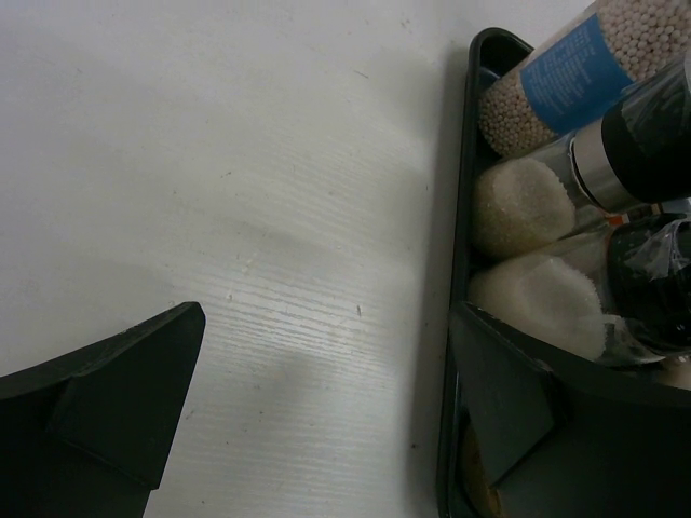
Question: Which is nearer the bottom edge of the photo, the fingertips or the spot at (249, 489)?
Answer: The spot at (249, 489).

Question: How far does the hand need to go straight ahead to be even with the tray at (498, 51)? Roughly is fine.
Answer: 24 centimetres.

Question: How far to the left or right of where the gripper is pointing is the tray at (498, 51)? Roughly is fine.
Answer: Right 12 centimetres.

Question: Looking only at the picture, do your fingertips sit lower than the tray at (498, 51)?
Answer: Yes.

